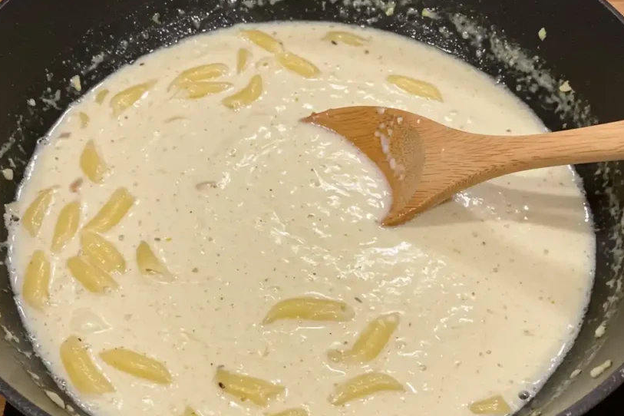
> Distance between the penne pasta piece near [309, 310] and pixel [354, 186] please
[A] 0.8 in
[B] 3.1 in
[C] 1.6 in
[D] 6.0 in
[B]
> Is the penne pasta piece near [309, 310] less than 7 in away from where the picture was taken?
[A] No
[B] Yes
[A]
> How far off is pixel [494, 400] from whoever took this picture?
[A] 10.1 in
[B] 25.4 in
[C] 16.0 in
[C]
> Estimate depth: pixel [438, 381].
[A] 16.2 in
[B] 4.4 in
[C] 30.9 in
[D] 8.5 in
[A]
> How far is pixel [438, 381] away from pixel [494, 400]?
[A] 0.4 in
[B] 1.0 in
[B]
